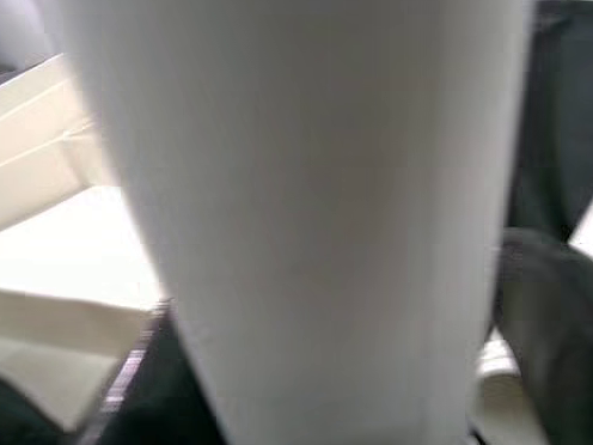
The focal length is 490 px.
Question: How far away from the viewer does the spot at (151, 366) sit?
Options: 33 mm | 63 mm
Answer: 63 mm

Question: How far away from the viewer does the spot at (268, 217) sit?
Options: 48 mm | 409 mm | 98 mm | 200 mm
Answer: 48 mm

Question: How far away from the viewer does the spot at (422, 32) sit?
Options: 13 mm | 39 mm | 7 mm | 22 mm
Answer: 39 mm

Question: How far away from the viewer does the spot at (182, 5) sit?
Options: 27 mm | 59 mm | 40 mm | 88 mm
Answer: 40 mm

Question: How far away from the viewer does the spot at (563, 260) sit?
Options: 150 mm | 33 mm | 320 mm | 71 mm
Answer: 71 mm

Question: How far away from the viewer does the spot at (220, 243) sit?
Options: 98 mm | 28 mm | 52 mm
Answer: 52 mm

